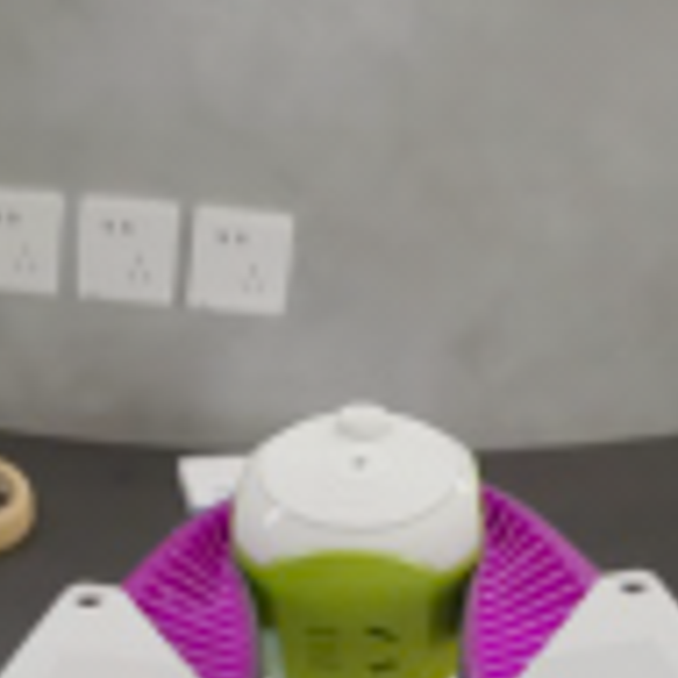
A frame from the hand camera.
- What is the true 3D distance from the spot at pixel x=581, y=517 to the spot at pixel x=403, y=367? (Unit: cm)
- About 22.8 cm.
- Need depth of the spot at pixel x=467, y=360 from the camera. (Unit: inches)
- About 24.5 in.
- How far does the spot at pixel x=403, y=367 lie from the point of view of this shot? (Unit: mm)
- About 609 mm.
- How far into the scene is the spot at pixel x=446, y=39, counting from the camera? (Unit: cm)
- About 51.9 cm.
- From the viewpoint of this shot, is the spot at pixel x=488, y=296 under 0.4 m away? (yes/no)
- No.
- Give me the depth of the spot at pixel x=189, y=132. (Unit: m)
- About 0.497 m.
